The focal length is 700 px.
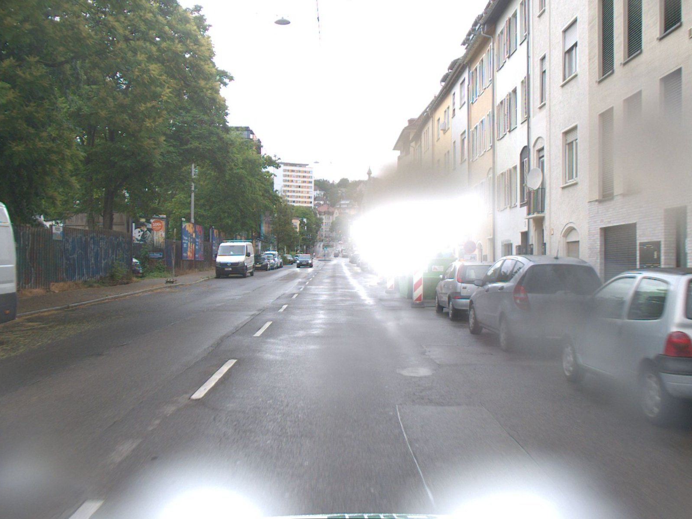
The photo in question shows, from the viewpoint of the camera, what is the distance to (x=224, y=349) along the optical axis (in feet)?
37.2

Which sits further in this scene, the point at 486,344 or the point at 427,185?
the point at 427,185

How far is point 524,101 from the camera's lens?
29.6 meters

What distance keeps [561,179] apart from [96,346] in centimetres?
1732

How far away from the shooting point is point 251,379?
864 centimetres

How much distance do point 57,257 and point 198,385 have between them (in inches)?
802

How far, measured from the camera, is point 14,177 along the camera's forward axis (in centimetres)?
1968

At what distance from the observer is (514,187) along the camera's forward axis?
3132 centimetres

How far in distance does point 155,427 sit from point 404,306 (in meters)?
15.5

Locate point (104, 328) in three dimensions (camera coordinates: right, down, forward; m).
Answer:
(-5.02, 1.38, 14.52)

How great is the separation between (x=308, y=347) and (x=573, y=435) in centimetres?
607

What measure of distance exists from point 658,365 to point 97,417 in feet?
18.0

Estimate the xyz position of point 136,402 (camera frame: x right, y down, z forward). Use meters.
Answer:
(-2.25, 1.46, 7.50)

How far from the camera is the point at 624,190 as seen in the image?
59.7 ft

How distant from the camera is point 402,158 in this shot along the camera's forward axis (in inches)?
2958

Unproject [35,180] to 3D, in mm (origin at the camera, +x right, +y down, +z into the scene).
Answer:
(-8797, -2146, 19785)

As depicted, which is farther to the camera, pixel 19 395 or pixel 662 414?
pixel 19 395

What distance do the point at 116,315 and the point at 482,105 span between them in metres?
25.8

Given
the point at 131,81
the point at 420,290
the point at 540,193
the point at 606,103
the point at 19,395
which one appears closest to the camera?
the point at 19,395

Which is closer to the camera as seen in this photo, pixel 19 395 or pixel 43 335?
pixel 19 395

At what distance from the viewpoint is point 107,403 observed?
7.32m

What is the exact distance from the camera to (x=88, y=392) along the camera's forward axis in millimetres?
7908

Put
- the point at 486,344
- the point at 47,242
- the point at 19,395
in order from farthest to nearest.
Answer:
the point at 47,242
the point at 486,344
the point at 19,395
